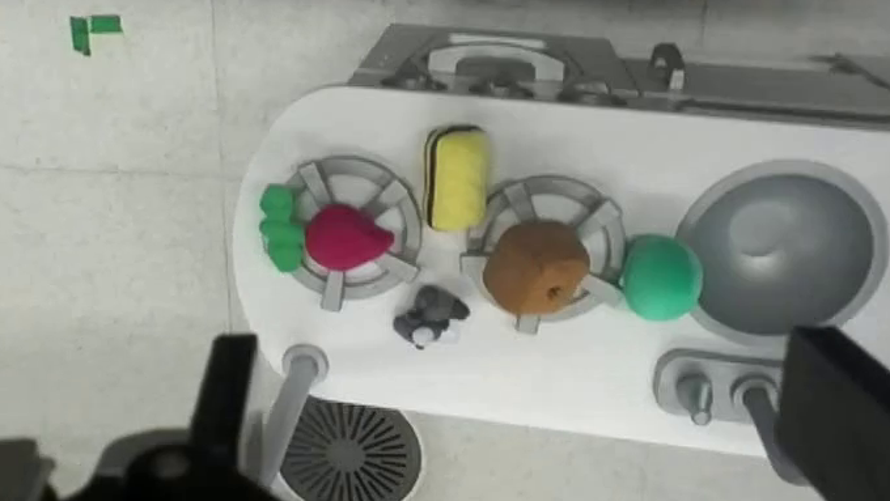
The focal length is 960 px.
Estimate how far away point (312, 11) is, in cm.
125.7
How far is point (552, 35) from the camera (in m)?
1.145
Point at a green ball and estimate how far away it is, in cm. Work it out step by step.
Position in the image: (664, 279)
Edge pixels: (650, 321), (671, 237)
Span in the image = sqrt((671 - 650)^2 + (321 - 237)^2) = 87 px
True span: about 7.3 cm
Depth = focal length * true span / span in the image = 960 * 7.3 / 87 = 80.6 cm
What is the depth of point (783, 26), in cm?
118.9
